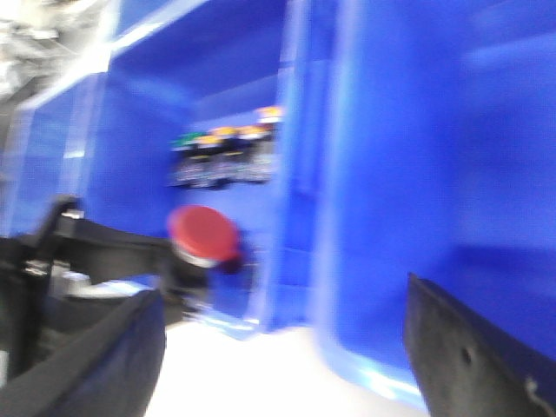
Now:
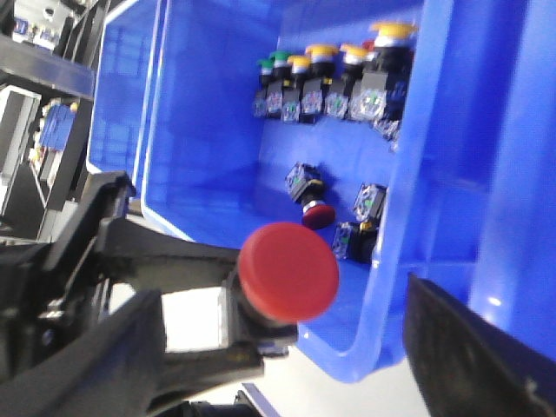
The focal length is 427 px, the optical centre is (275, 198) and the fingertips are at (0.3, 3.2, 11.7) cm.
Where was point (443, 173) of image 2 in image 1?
[303, 187]
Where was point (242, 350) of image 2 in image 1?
[173, 295]
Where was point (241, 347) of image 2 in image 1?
[173, 293]
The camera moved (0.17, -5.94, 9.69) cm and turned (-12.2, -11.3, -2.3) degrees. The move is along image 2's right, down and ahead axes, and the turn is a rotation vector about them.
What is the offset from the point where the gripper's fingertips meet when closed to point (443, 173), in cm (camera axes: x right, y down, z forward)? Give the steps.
Match in image 1: (303, 187)
Lens distortion: small
Corrected for the turn = (303, 187) rotated by (12.2, 11.3, 2.3) degrees = (395, 95)
Disparity in y = 95 - 173 = -78 px
Pixels from centre = 95 - 198 = -103 px
Depth = (focal length × move down - pixels from centre × move ahead) / disparity = (427 × (-5.94) - (-103) × 9.69) / (-78) = (-2536.38 - (-998.07)) / (-78) = -1538.31 / (-78) = 19.7 cm
Right of the camera = (x - centre x) × depth / focal length = (443 - 275) × 19.7 / 427 = 7.8 cm
Down from the camera = (y - centre y) × depth / focal length = (173 - 198) × 19.7 / 427 = -1.2 cm
Offset = (right, down, depth) - fingertips = (7.8, -1.2, 19.7) - (0.3, 3.2, 11.7) = (7.5, -4.4, 8.0) cm
Between the fingers? no
